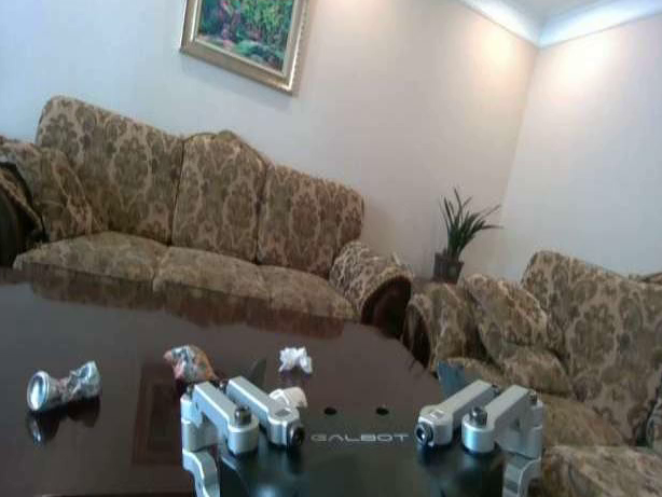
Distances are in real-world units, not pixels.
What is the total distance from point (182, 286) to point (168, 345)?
719mm

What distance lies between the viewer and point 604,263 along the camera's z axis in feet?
8.50

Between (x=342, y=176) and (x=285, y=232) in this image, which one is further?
(x=342, y=176)

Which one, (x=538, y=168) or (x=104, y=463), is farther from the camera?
(x=538, y=168)

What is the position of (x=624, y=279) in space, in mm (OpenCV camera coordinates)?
(1467, 117, 1738)

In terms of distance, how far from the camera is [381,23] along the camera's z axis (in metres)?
2.85

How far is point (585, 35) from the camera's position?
3.01 m

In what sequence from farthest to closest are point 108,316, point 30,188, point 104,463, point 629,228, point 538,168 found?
point 538,168 > point 629,228 > point 30,188 > point 108,316 > point 104,463

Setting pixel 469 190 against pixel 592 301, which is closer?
pixel 592 301

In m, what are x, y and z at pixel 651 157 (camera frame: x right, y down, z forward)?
(2.250, -0.476, 2.452)

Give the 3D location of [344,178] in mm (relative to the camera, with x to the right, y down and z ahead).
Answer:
(111, -439, 2921)

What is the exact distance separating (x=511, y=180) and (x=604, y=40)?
108.1 centimetres

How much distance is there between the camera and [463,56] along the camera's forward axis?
312.6 centimetres

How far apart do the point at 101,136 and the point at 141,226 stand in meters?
0.46

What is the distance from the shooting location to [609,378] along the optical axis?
1652 mm

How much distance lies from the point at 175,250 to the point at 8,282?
1015 millimetres

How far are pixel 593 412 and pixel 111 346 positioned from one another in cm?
199.1

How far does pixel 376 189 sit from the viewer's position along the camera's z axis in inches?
119.14

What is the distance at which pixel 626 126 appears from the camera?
2.62 m

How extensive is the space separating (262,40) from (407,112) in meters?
1.27

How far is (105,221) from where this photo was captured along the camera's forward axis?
2075mm

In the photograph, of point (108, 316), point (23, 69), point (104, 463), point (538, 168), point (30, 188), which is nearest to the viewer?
point (104, 463)

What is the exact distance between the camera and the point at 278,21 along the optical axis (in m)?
2.58
